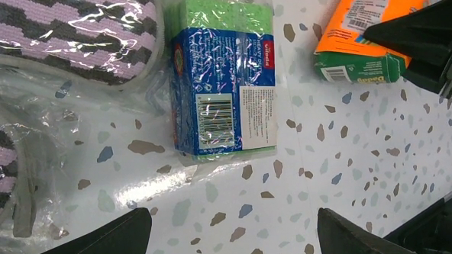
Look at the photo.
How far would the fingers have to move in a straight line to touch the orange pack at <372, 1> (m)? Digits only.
0.280
